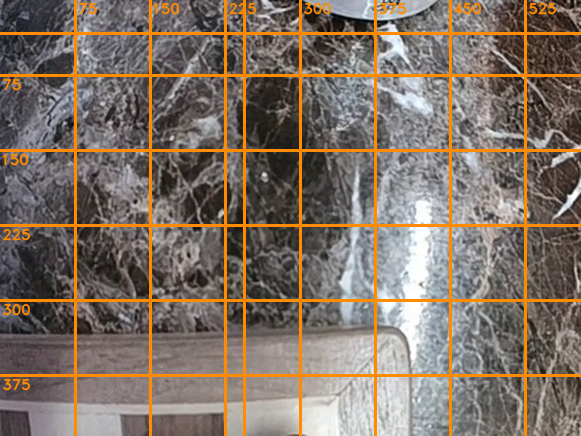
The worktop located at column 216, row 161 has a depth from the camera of 15.6 centimeters.
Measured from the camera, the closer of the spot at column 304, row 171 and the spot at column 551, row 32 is the spot at column 304, row 171.
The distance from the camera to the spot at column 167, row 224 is 15.1 centimeters.
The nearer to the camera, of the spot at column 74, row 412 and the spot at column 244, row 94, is the spot at column 74, row 412.
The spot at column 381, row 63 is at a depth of 17.1 centimeters.
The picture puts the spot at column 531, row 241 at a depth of 16.3 centimeters.
